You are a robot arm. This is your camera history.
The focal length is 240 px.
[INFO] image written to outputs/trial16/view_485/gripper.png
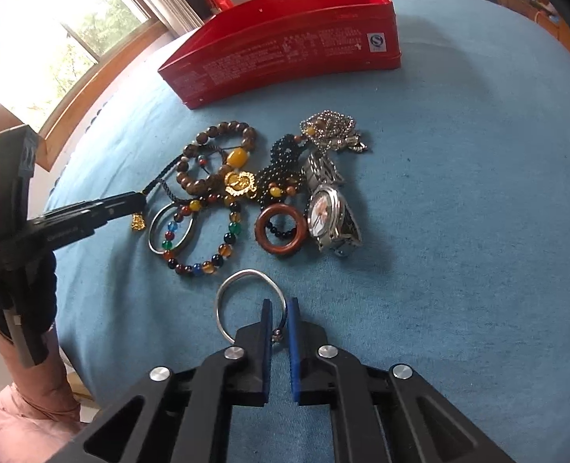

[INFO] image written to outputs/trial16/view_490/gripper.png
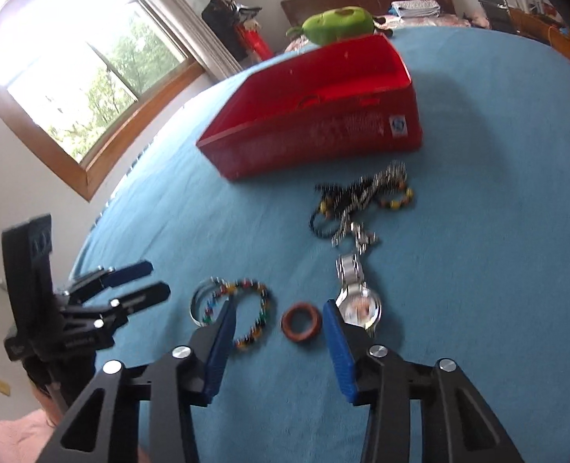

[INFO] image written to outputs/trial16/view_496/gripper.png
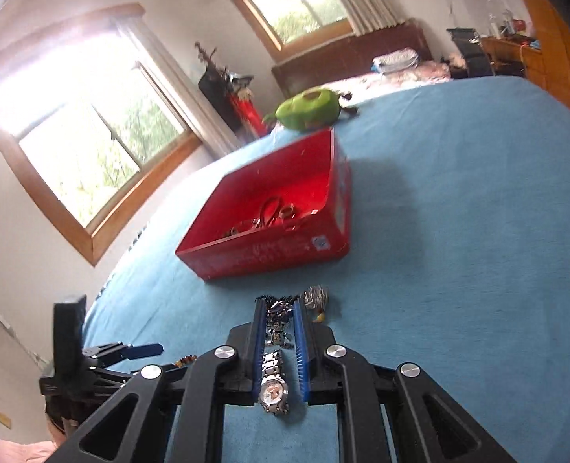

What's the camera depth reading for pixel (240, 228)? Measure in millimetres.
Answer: 438 mm.
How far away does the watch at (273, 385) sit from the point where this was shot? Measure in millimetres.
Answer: 183 mm.
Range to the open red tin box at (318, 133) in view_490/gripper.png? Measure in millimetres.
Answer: 215 mm.
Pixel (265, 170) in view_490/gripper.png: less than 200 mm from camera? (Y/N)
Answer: N.
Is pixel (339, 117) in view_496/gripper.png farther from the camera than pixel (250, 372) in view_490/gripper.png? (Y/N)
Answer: Y.
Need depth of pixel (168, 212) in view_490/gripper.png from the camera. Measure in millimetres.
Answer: 351 mm.
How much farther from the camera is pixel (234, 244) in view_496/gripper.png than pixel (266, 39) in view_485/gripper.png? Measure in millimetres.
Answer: 133 mm.
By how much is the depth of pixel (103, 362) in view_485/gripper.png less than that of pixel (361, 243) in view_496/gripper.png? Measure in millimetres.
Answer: 114 mm.
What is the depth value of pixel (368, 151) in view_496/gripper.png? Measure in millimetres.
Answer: 405 mm.
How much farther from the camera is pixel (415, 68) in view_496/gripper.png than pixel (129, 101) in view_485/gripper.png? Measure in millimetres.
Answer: 1174 mm.
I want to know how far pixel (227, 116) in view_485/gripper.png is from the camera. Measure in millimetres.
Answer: 215 mm.
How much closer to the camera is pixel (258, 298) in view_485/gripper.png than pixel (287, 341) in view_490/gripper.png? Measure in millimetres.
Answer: 28 mm.
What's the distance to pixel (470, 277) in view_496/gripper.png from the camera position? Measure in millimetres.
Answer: 168 mm.
